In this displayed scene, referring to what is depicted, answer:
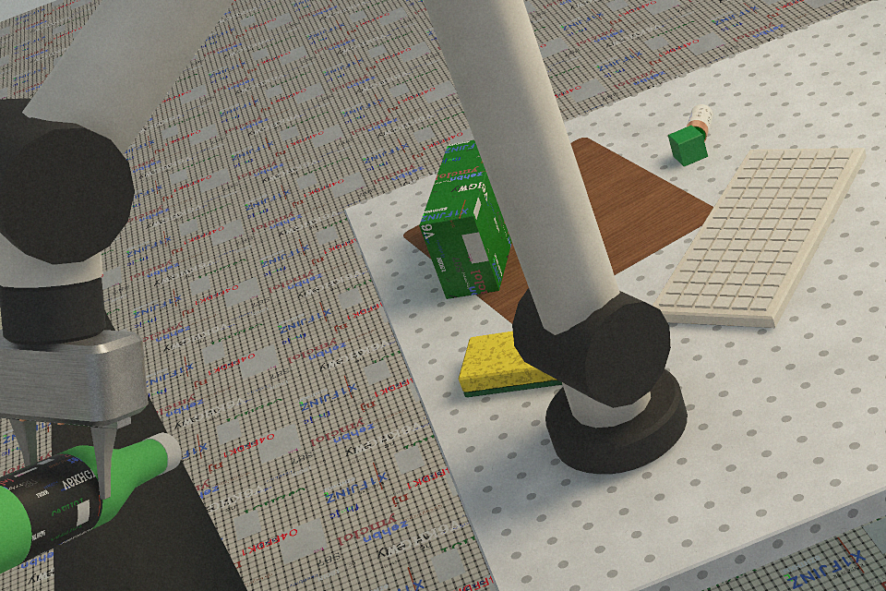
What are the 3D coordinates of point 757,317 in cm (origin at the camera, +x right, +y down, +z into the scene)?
(29.6, 2.0, 150.4)

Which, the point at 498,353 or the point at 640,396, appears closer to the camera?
the point at 640,396

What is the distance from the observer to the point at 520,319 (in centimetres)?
139.6

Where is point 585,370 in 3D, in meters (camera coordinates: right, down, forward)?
(0.119, 0.063, 1.328)

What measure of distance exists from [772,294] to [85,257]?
27.77 inches

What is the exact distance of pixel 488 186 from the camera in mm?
1725

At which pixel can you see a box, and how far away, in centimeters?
(465, 225), 166.4 centimeters

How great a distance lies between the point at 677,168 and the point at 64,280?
0.897m

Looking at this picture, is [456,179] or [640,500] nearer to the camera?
[640,500]

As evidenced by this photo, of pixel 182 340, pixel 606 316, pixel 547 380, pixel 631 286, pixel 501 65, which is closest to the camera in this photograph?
pixel 501 65

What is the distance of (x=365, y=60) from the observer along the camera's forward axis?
15.257 feet

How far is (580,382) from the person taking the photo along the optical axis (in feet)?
4.402

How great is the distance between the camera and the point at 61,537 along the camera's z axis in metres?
1.104

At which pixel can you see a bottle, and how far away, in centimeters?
[72, 495], 110.8 centimeters

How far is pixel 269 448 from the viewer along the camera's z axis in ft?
10.385

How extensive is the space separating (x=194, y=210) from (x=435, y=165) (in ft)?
2.206

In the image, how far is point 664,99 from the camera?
6.406ft

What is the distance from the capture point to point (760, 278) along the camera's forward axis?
1.547 meters

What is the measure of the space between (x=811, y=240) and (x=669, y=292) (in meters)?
0.150
